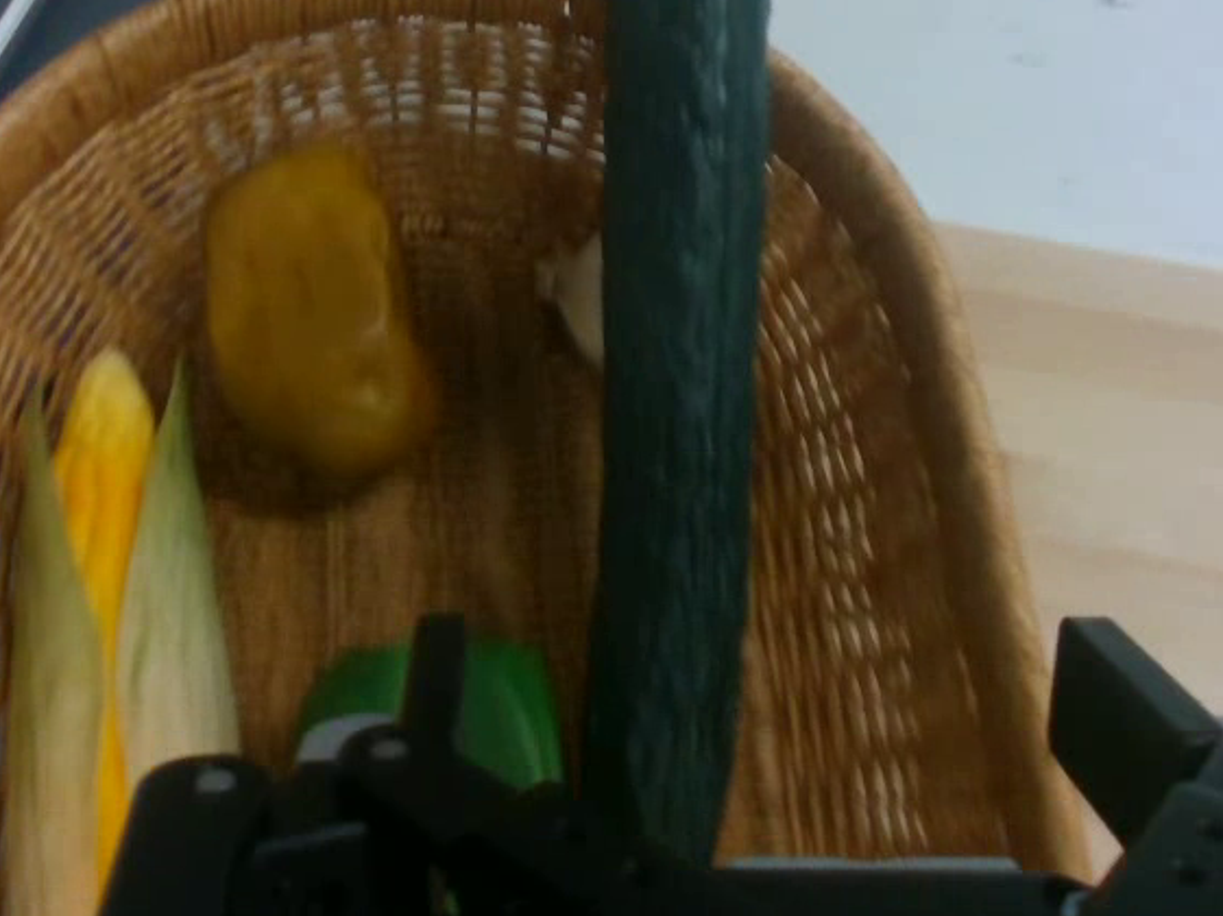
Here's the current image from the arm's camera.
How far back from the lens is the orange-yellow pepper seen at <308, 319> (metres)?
0.331 metres, roughly.
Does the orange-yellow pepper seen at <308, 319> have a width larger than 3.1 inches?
no
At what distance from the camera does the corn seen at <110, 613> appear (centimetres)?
About 31.6 centimetres.
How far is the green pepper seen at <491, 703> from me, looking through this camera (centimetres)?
Approximately 31.9 centimetres.
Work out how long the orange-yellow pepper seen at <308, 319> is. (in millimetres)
Roughly 84 millimetres.
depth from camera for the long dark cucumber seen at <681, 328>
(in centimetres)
Somewhere near 29.1 centimetres.
